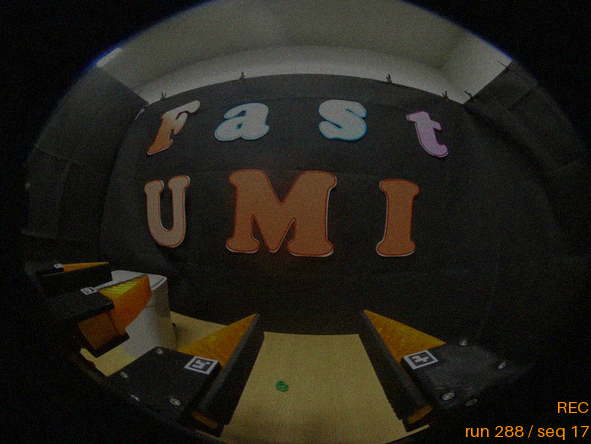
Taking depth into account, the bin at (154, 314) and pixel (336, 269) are 0.58 meters apart.
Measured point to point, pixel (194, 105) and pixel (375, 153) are 0.87 meters apart.
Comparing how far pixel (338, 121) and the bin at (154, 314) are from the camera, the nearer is the bin at (154, 314).
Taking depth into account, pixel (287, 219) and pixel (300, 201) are 0.08 meters apart.
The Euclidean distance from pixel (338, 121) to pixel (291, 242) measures 0.54 meters.
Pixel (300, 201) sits 0.62 meters from the camera.
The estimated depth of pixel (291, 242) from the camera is 0.63 meters.
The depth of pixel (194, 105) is 0.71 meters.
